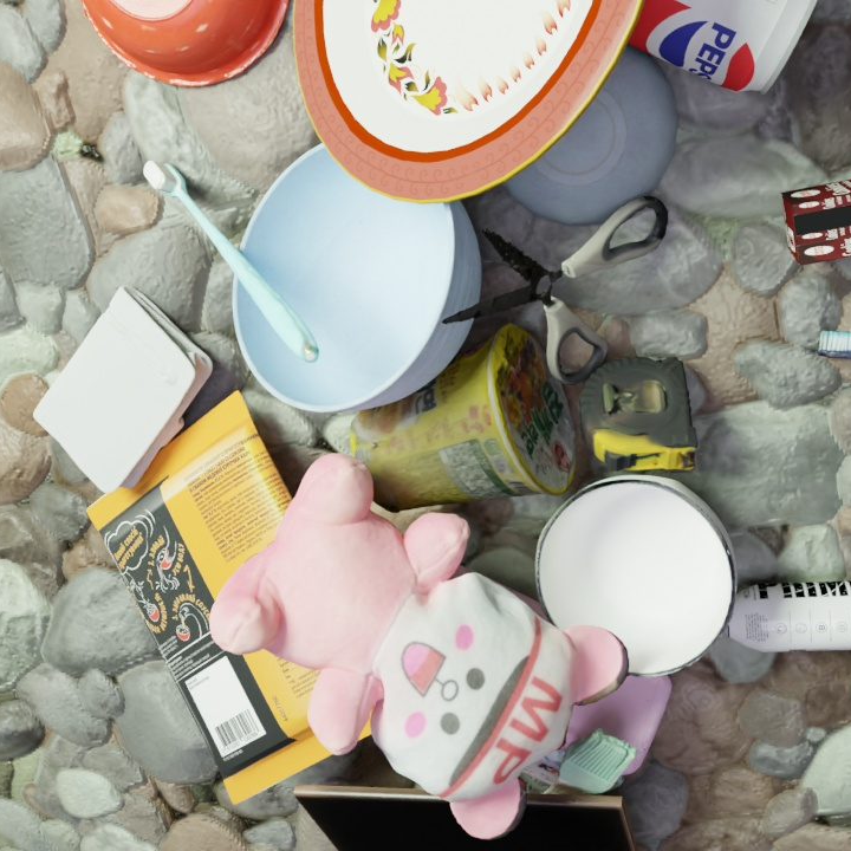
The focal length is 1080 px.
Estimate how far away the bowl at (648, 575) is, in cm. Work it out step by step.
Endpoints: (640, 475), (640, 677)
Real size ≈ 11.9 cm
Size in the image = 677 - 475 = 202 px
Distance from the camera = focal length · real size / size in the image = 1080 · 11.9 / 202 = 63.6 cm
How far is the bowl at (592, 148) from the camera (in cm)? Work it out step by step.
Endpoints: (659, 67), (530, 211)
Real size ≈ 10.4 cm
Size in the image = √((659 - 530)² + (211 - 67)²) = 193 px
Distance from the camera = focal length · real size / size in the image = 1080 · 10.4 / 193 = 58.2 cm
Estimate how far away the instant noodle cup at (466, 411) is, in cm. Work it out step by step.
Endpoints: (349, 428), (575, 428)
Real size ≈ 13.1 cm
Size in the image = 575 - 349 = 226 px
Distance from the camera = focal length · real size / size in the image = 1080 · 13.1 / 226 = 62.6 cm
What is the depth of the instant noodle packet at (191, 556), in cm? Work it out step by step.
Endpoints: (162, 449), (319, 761)
Real size ≈ 22.0 cm
Size in the image = √((319 - 162)² + (761 - 449)²) = 349 px
Distance from the camera = focal length · real size / size in the image = 1080 · 22.0 / 349 = 68.1 cm
